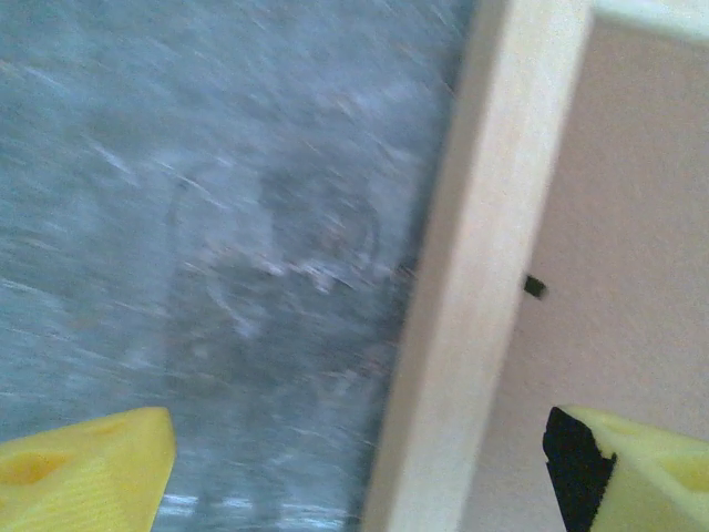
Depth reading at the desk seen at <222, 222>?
Roughly 11.8 centimeters.

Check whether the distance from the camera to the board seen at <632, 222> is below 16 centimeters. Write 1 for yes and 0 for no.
1

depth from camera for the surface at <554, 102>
Roughly 9.6 centimeters.

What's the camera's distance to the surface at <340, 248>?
Roughly 12.2 centimeters.

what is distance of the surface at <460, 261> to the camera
Roughly 10.0 centimeters.

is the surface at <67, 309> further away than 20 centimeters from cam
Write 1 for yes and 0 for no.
0

